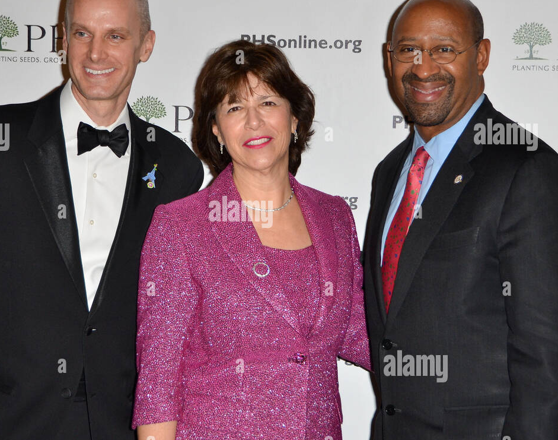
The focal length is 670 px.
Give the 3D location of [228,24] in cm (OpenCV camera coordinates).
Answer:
(-25, -95, 329)

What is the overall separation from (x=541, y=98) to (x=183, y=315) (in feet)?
7.16

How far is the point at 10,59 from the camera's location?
323cm

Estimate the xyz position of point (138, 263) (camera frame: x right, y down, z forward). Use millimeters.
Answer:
(-523, 161, 2465)

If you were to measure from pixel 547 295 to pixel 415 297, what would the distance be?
41 centimetres

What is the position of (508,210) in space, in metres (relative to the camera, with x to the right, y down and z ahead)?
(0.71, -0.03, 2.12)

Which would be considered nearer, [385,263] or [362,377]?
[385,263]

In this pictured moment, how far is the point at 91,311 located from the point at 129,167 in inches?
22.9

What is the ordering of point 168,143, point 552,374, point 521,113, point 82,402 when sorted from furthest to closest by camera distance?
point 521,113
point 168,143
point 82,402
point 552,374

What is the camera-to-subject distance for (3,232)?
7.67ft

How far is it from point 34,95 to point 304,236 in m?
1.69

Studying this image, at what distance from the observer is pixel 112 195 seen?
99.0 inches

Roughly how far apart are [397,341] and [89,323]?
1.08 m

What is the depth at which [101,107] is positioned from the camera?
255 cm

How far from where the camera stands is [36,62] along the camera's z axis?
10.7 ft

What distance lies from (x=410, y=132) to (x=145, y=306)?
1739 millimetres

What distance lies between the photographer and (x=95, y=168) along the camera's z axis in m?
2.52

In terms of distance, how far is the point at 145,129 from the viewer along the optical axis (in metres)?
2.80

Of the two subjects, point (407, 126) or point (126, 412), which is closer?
point (126, 412)

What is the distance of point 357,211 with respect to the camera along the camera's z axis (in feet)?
11.1

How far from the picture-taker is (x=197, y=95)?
10.8 feet

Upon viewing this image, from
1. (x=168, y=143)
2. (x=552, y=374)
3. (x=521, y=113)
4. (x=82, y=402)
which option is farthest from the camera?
(x=521, y=113)

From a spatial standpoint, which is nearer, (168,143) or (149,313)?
(149,313)
